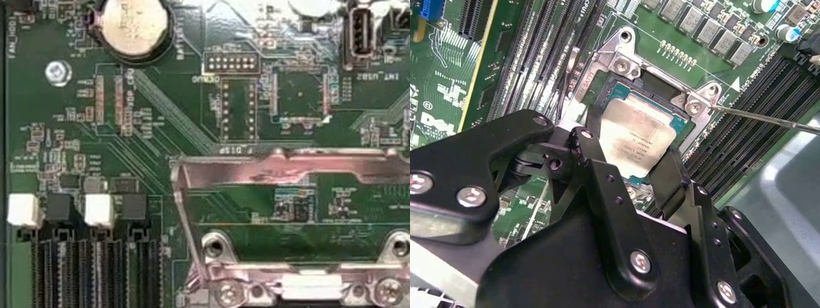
the point at 61,96 distance from lens:
16.9 cm.
the point at 358,217 distance from lens:
15.6 cm.
the point at 148,75 camera depth:
16.6 cm.
the point at 177,127 camera range:
16.4 cm.
range to the point at 355,219:
15.6 cm.
